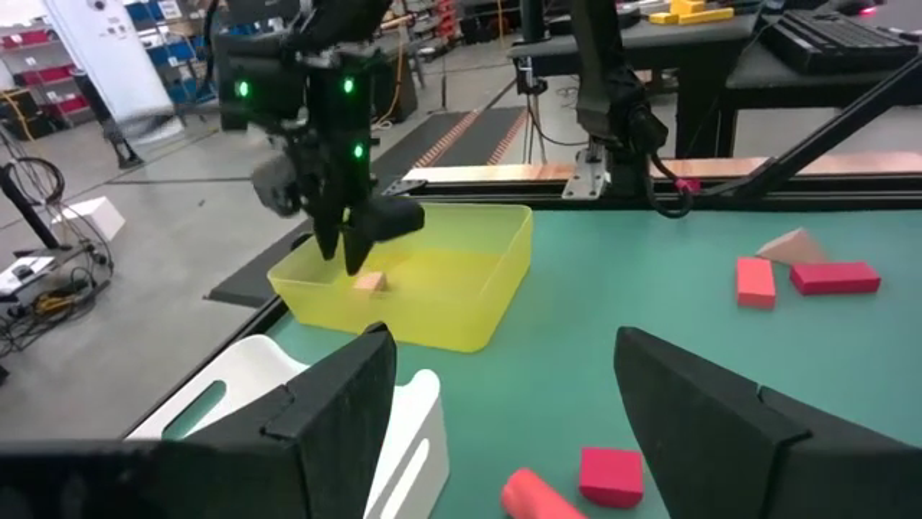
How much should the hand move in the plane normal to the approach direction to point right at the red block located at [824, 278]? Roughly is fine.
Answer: right 13 in, then down 4 in
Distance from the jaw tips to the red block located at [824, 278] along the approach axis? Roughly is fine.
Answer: approximately 12 in
